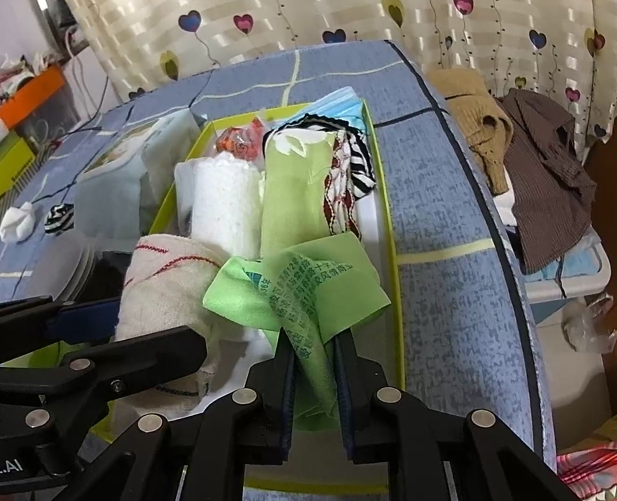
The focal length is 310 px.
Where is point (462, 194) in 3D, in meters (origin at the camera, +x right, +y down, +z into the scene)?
(0.105, -0.039, 0.190)

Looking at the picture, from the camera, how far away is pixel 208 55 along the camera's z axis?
0.510 m

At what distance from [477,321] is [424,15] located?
594 mm

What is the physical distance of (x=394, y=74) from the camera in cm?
32.9

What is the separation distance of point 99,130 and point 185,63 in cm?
22.7

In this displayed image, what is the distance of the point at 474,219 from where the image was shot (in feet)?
0.576

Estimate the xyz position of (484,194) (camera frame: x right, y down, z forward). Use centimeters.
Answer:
(12.3, -4.0, 18.7)

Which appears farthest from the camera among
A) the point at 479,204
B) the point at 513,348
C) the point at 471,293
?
the point at 479,204

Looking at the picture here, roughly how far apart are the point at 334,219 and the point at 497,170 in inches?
14.80

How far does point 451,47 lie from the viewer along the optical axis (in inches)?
19.78

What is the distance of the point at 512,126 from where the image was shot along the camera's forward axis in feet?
1.280

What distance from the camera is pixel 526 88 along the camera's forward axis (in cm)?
55.2

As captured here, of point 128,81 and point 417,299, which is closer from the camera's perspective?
point 417,299

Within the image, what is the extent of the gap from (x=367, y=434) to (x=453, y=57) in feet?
2.363

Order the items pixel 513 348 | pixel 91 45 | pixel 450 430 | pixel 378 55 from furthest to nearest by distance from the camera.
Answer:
pixel 91 45 → pixel 378 55 → pixel 513 348 → pixel 450 430

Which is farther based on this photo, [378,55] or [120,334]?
[378,55]

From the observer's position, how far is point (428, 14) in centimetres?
43.5

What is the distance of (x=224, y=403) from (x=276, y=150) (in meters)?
0.156

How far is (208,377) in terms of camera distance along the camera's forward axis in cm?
11.7

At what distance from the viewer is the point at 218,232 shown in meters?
0.160

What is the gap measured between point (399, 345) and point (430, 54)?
0.628 m

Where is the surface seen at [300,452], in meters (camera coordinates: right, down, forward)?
(-0.004, 0.092, 0.119)

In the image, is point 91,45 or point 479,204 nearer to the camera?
point 479,204
